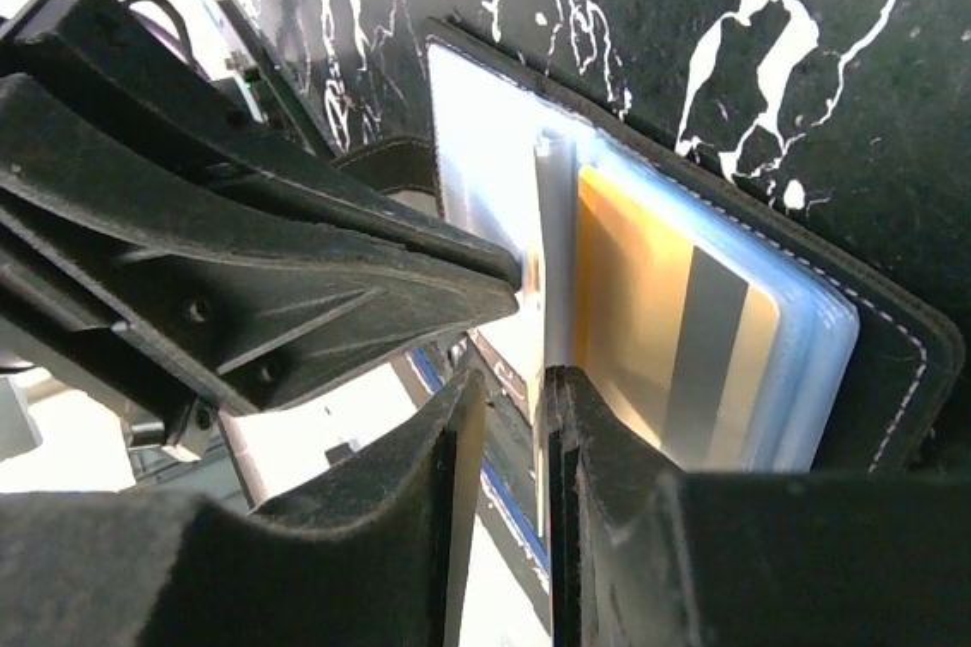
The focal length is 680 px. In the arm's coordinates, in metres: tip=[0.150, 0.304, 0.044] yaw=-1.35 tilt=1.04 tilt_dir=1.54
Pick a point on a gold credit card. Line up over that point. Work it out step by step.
Gold credit card: pixel (673, 332)
Going straight down, the gripper lands at: (600, 339)
Error right in the picture ≈ 0.025 m
Error up in the picture ≈ 0.022 m
Picture right, in the arm's axes = (cos(yaw), sin(yaw)) = (cos(-1.35), sin(-1.35)) = (0.219, -0.976)
Picture up, in the arm's axes = (-sin(yaw), cos(yaw)) = (0.976, 0.219)
Move = error right · picture right + error up · picture up = 0.025 · (0.219, -0.976) + 0.022 · (0.976, 0.219) = (0.027, -0.020) m
Goal = tip + move = (0.150, 0.304) + (0.027, -0.020) = (0.177, 0.284) m
Length of the move = √(0.027² + (-0.020)²) = 0.034 m
Lined up to begin with (within 0.02 m)? 0.034 ≥ 0.02, so no
